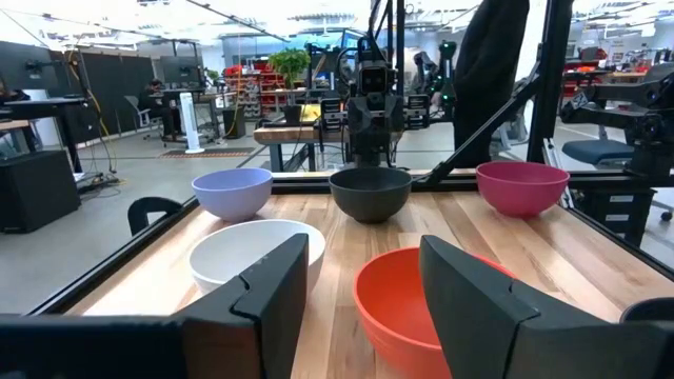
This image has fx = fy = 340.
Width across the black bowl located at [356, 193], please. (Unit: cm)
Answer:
Probably around 12.6 centimetres.
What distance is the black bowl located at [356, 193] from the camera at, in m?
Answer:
0.556 metres.
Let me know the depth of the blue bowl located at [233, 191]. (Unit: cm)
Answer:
It's about 59.0 centimetres away.
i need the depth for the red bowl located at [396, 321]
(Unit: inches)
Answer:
Maybe 13.8 inches.
